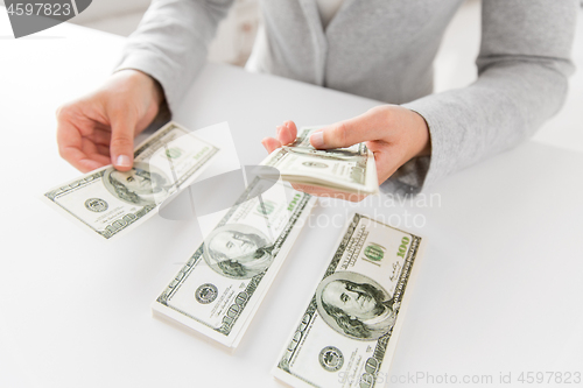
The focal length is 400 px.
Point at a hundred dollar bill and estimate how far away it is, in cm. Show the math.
Location: (135, 185)
Edges: (72, 216), (224, 122)
Size in pixels = sqrt((224 - 72)^2 + (216 - 122)^2) = 179 px
True size: about 13.5 cm
Depth = focal length * true size / size in pixels = 400 * 13.5 / 179 = 30.2 cm
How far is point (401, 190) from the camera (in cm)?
31.5
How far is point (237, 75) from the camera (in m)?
0.414
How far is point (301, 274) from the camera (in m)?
0.264
